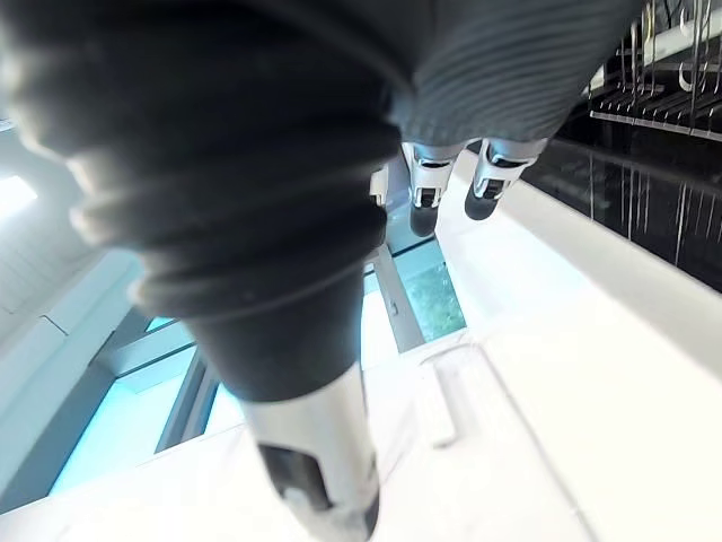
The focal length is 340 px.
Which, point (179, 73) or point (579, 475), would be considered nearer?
point (179, 73)

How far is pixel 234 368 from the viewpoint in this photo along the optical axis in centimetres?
6.5

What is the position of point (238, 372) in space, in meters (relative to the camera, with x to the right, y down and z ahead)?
(-0.022, 0.017, 0.065)

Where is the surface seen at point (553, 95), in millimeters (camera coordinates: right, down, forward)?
(44, -42, 74)

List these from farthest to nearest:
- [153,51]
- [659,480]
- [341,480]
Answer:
[659,480] → [341,480] → [153,51]

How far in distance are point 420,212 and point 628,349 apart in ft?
0.551

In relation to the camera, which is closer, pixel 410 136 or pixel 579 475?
pixel 410 136

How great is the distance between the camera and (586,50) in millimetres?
63

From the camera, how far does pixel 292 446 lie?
69 millimetres

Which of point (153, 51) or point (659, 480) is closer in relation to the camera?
point (153, 51)

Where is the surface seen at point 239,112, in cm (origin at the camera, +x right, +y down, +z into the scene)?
(-1.6, -2.4, 4.7)

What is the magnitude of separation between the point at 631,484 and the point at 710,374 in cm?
7.9

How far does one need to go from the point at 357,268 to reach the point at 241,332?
0.079 ft

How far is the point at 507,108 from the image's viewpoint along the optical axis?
77mm

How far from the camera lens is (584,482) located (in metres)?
0.188

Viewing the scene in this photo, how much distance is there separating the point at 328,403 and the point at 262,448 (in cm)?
1.9

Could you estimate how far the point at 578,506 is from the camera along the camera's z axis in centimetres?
18.4

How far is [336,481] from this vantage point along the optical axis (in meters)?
0.071

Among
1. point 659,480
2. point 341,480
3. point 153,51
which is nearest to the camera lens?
point 153,51

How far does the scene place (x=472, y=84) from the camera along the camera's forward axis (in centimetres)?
7.1

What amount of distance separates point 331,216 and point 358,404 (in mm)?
44

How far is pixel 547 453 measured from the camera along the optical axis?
207 mm
